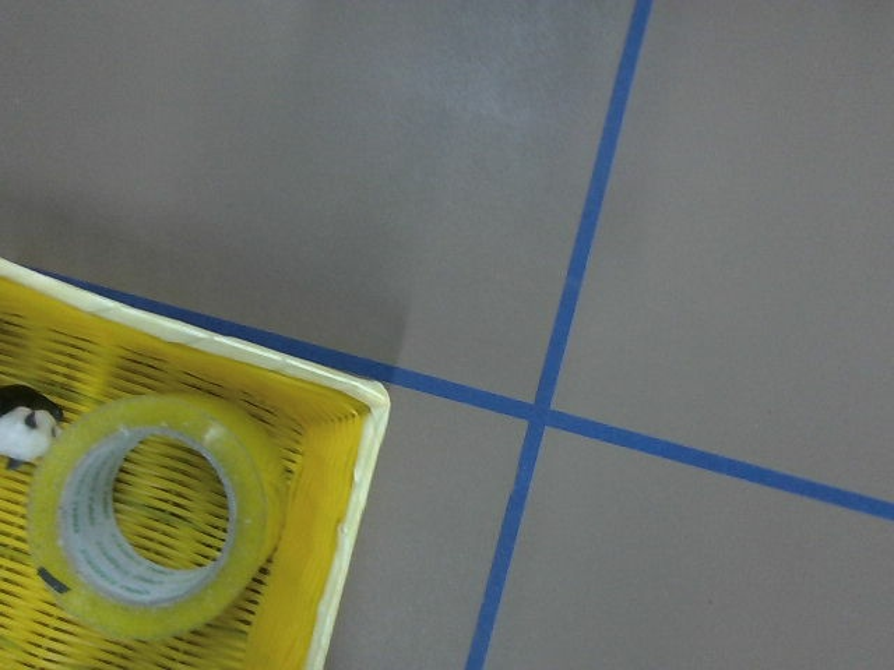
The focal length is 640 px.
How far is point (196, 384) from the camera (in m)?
0.36
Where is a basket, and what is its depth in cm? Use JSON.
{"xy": [88, 349], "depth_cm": 36.0}
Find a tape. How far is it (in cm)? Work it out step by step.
Position in the image: (119, 592)
Endpoints: (28, 517), (281, 517)
Span in pixels = 281 − 28 = 253 px
Actual span ≈ 11.8 cm
Depth = focal length × actual span / span in pixels = 640 × 11.8 / 253 = 29.8 cm
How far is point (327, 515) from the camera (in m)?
0.32
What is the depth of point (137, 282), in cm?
36.8
